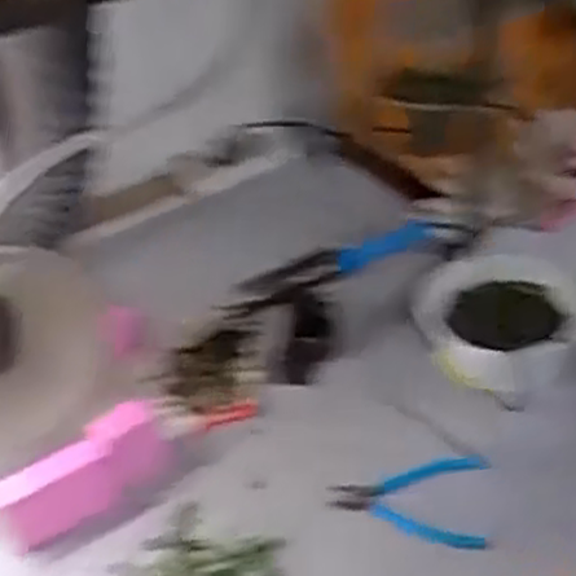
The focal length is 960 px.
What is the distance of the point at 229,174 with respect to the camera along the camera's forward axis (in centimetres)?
151.4

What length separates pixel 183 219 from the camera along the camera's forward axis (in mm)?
1394

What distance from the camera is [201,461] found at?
1.002 metres

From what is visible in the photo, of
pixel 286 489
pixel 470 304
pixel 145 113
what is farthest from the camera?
pixel 145 113

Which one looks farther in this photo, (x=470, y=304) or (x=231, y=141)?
(x=231, y=141)

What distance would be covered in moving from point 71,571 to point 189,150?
708 mm

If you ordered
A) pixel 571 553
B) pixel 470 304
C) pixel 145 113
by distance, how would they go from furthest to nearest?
pixel 145 113 → pixel 470 304 → pixel 571 553

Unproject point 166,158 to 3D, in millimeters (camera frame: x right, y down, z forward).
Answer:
(-181, -193, 1431)

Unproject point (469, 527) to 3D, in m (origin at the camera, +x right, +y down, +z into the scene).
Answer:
(0.166, 0.220, 0.881)

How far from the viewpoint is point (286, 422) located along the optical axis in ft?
3.419

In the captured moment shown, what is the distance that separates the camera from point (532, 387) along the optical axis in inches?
40.06

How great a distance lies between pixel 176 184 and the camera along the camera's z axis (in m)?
1.501

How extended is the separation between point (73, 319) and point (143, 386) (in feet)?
0.359

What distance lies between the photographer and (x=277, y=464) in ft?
3.262

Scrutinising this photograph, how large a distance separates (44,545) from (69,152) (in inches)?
17.34

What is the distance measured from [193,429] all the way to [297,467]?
0.401 ft

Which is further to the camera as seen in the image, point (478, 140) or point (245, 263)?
point (245, 263)

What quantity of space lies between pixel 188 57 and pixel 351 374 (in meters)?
0.426

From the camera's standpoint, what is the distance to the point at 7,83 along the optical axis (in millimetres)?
1369

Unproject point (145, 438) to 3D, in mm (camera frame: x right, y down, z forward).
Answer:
(-143, 151, 975)

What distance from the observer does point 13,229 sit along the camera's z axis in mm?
1223

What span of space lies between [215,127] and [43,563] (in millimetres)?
688
